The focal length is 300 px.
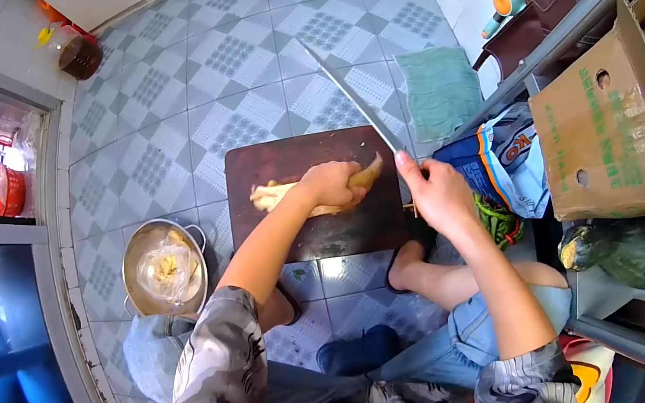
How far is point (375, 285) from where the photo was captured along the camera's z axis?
2.355 feet

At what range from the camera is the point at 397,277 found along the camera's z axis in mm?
654

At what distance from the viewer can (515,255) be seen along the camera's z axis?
0.654 meters

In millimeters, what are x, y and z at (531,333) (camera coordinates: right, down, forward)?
(221, 135, 229)

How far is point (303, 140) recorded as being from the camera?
23.63 inches

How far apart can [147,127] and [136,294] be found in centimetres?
53.0

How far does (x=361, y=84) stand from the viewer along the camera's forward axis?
77.1 centimetres

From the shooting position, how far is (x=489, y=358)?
0.301 meters

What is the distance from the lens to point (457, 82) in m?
0.747

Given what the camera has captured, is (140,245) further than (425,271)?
Yes

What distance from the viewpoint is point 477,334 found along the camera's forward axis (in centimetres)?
32.5

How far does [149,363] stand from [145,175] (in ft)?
2.210

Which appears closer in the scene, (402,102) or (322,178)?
(322,178)

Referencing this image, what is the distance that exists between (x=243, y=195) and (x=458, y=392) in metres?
0.538

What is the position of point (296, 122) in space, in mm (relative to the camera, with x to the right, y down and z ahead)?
(-70, -216, 779)

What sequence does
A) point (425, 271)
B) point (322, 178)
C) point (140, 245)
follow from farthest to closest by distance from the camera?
point (140, 245)
point (425, 271)
point (322, 178)

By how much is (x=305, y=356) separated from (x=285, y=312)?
17.3 cm

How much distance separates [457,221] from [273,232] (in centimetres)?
22.4

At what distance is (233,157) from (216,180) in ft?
0.661

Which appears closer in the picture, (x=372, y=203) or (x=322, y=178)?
(x=322, y=178)

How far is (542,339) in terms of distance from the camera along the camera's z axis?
22.5 centimetres

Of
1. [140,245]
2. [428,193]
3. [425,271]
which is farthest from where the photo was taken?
[140,245]

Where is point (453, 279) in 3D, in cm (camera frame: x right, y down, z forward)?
(22.1, 13.0, 45.0)
